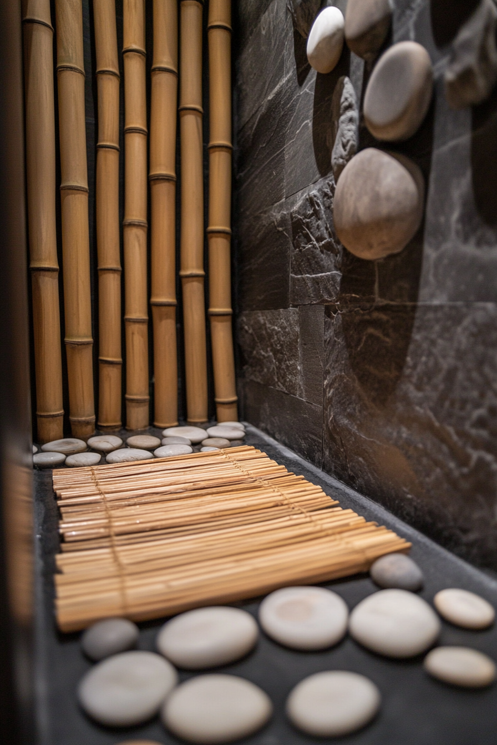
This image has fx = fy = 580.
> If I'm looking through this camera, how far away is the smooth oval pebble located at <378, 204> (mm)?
716
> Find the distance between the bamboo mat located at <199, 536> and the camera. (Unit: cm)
70
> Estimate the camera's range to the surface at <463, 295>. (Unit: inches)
26
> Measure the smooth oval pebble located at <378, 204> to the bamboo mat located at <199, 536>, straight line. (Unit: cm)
46
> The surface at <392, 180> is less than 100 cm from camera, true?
yes
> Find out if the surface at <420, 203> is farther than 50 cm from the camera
yes
